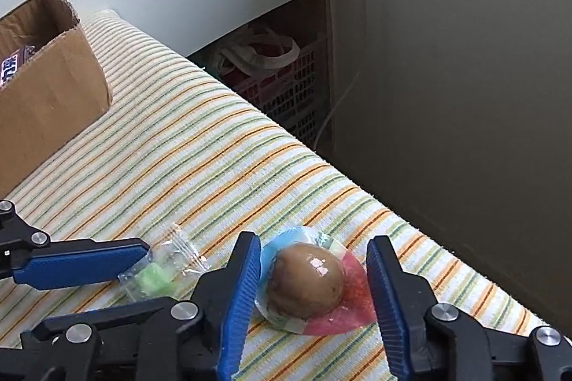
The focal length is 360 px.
Question: which way does the brown round sweet need to move to get to the cardboard box near (58, 92)? left or right?
Answer: Left.

Question: If the cardboard box near (58, 92) stays put, does the brown round sweet need a nudge closer to the camera or farther from the camera to meet it?
Answer: Farther.

Question: Does the brown round sweet measure more than 40 mm in width?
Answer: No.

Question: vertically in the picture, does the cardboard box near (58, 92) go down or up to reach the brown round sweet?
Answer: Down.

